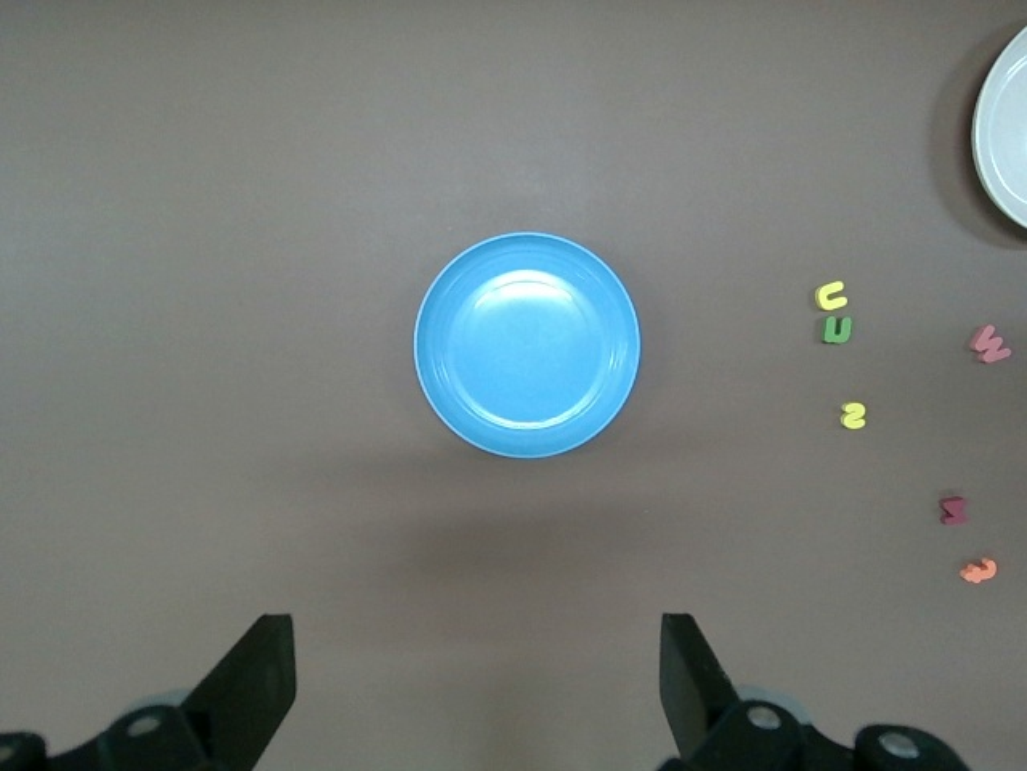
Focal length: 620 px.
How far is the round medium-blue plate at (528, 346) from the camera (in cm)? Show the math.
Real size ≈ 19.9 cm
Edge pixels: (413, 346), (641, 346)
Apparent size = 641 - 413 = 228 px
Depth = focal length × real size / apparent size = 620 × 19.9 / 228 = 54.1 cm
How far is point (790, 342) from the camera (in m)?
0.570
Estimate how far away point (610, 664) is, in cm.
60.9
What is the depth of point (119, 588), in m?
0.593
